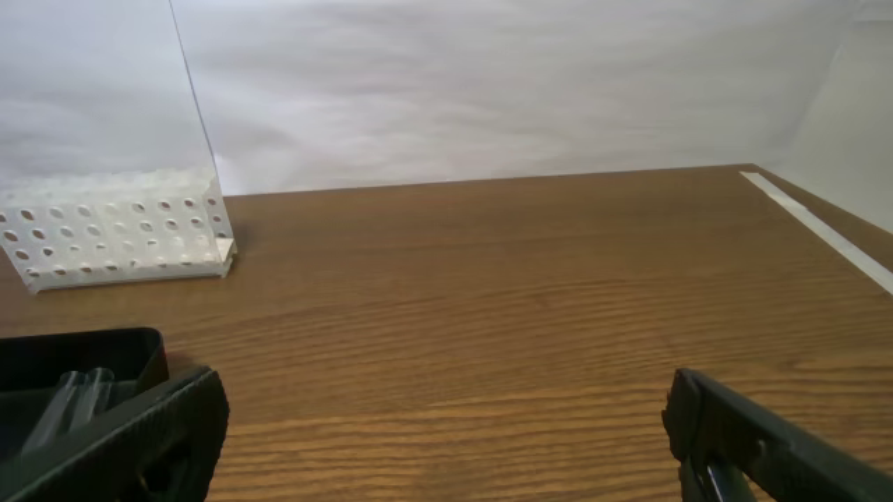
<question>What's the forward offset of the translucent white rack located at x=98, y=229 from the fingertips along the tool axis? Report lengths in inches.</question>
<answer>~10.5 inches</answer>
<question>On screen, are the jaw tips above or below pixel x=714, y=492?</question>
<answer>Above</answer>
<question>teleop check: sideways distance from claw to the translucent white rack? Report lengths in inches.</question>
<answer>Left 13.2 inches</answer>
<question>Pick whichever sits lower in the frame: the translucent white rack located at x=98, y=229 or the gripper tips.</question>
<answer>The gripper tips</answer>
